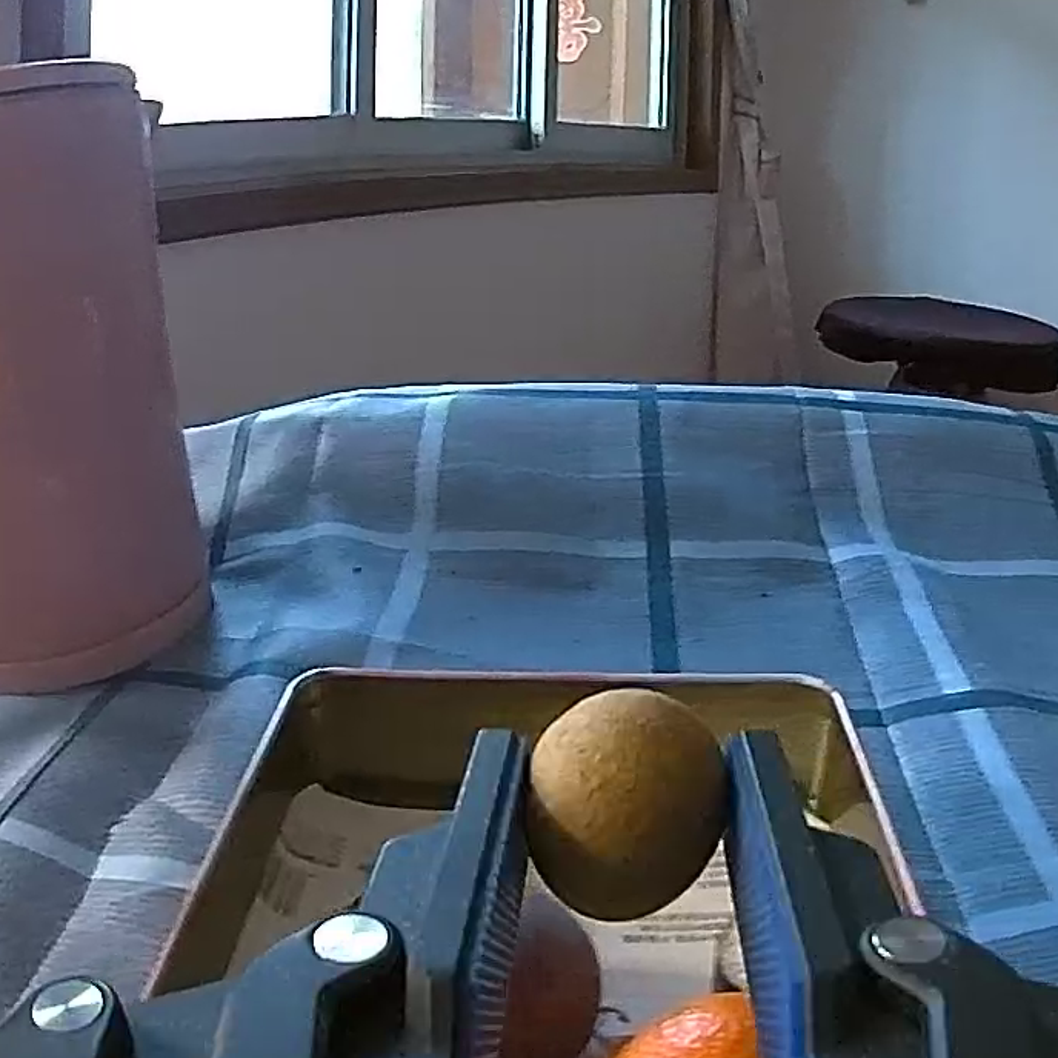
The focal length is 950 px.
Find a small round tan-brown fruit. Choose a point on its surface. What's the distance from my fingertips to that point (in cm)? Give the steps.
Where the fingertips would meet: at (612, 761), depth ≈ 13.1 cm
Small round tan-brown fruit: at (625, 805), depth ≈ 10.3 cm
Ahead = object depth − fingertip depth = 10.3 − 13.1 = -2.8 cm
Right of the fingertips ≈ 0.1 cm
Down from the fingertips ≈ -0.2 cm
Total distance = √(ahead² + right² + down²) = √((-2.8)² + 0.1² + (-0.2)²) = 2.8 cm
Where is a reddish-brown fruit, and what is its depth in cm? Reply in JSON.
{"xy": [548, 1009], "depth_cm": 16.2}
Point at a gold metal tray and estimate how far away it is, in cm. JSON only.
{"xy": [325, 732], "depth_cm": 25.4}
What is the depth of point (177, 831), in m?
0.24
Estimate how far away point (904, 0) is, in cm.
227.7
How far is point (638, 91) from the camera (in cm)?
226.7
